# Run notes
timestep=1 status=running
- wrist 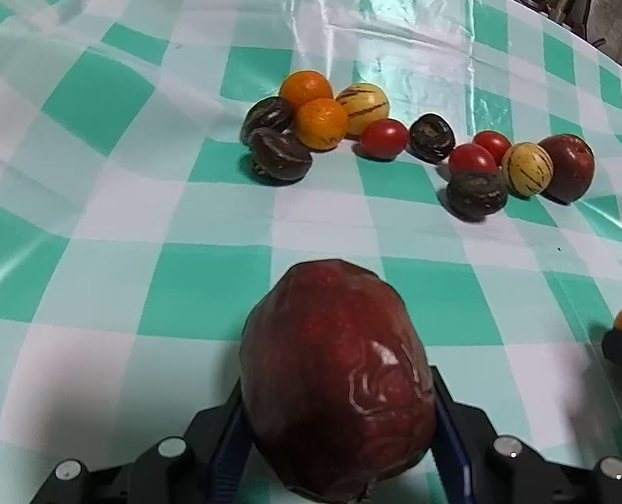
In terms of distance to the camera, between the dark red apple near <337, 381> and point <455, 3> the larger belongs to point <455, 3>.
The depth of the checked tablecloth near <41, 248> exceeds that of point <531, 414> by 2.6 cm.
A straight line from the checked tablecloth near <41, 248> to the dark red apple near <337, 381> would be 17.4 cm long.
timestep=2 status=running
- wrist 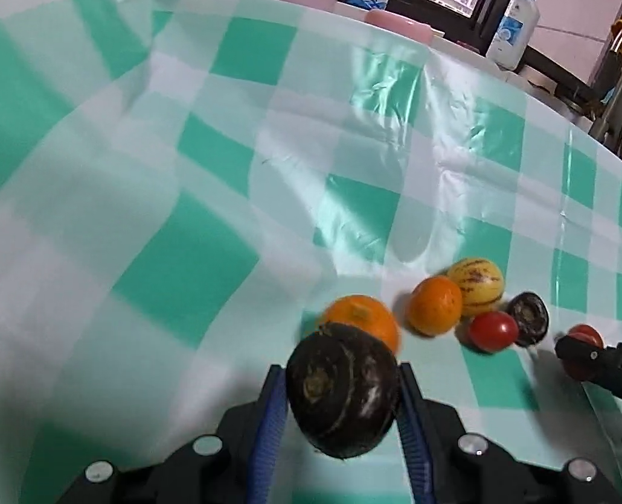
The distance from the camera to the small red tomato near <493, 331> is 22.5 cm.
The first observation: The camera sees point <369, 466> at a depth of 7.3 cm.
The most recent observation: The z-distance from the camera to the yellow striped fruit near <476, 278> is 23.9 cm.
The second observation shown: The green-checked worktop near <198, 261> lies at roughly 15.3 cm from the camera.
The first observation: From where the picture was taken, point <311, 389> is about 7.8 cm away.
